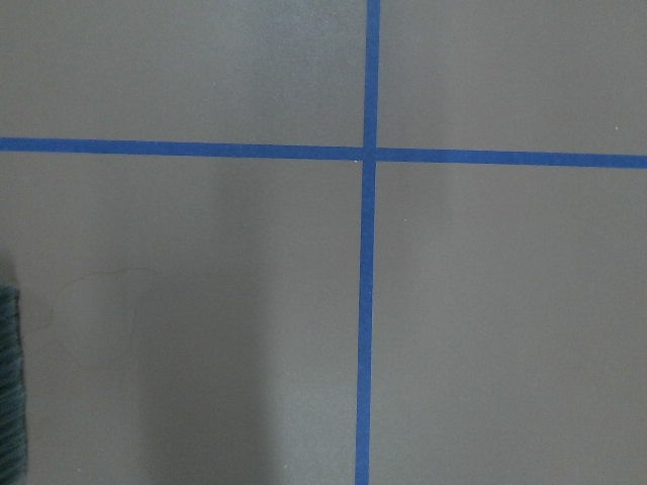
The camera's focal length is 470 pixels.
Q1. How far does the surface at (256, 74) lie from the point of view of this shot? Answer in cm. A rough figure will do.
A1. 34 cm

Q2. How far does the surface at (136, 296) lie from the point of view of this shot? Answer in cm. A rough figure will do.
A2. 34 cm

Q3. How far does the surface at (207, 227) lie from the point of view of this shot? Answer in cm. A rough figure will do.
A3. 34 cm

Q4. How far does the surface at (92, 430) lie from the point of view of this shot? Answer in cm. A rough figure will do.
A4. 34 cm

